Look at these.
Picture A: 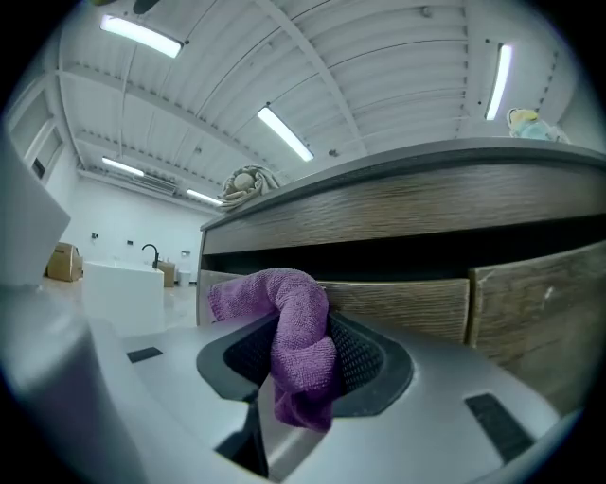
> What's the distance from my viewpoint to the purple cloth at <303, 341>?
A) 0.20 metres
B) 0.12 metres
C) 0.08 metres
C
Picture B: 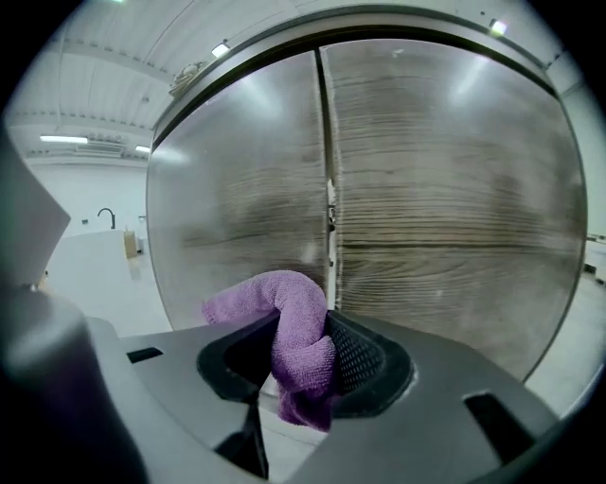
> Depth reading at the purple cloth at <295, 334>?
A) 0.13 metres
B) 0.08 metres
B
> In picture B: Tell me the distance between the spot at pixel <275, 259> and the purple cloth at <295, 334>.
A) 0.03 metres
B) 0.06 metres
B
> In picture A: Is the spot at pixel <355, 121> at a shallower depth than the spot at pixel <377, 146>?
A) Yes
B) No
A
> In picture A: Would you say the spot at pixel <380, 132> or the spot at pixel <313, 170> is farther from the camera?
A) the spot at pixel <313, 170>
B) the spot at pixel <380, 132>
A
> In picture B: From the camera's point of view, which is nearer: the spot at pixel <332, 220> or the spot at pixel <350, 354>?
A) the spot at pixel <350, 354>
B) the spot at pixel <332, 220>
A
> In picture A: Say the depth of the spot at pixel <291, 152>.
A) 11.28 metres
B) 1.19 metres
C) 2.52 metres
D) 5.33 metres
C
